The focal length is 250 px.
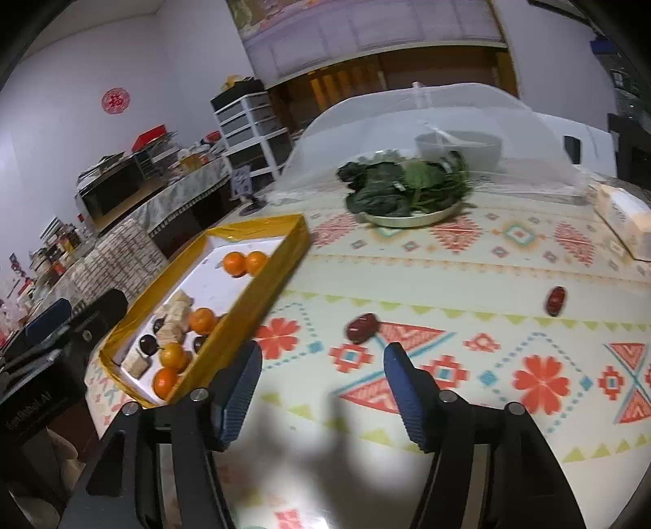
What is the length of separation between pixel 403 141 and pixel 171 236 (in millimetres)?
1604

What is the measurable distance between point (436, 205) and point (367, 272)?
0.137m

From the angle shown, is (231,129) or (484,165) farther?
(231,129)

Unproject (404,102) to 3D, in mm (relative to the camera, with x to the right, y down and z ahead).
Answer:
(185, -397, 430)

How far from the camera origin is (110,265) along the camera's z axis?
0.737m

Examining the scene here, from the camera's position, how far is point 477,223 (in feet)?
0.957

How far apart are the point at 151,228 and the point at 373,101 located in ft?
4.163

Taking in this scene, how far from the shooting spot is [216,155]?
4.883 feet

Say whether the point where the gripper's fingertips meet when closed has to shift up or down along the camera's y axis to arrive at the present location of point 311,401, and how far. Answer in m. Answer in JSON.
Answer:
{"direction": "down", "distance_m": 0.059}

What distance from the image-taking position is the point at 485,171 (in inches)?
13.39

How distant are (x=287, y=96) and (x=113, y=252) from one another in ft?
4.937

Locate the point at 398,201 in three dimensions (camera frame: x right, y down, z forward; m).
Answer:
(0.106, -0.109, 0.321)

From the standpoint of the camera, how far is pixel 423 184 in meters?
0.307

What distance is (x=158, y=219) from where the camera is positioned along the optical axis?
116.6 cm

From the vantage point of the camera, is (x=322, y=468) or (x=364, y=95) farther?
(x=364, y=95)

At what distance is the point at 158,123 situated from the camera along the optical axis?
4.540 ft

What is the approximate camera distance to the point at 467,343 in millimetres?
175

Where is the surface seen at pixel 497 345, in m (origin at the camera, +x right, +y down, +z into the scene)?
(0.144, 0.052, 0.162)

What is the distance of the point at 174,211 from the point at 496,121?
1.534m

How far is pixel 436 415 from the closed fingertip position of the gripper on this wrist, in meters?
0.073

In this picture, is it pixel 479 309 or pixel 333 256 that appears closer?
pixel 479 309

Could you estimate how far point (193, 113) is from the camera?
1593 mm

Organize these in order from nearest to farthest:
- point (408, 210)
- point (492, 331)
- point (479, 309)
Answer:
1. point (492, 331)
2. point (479, 309)
3. point (408, 210)

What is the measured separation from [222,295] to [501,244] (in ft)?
1.224

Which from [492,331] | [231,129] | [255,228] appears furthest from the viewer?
[231,129]

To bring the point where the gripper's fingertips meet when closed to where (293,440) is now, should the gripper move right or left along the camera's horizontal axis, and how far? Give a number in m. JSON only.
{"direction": "left", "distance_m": 0.022}

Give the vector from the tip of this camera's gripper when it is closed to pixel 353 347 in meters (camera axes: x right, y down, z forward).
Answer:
(0.026, 0.021, 0.081)
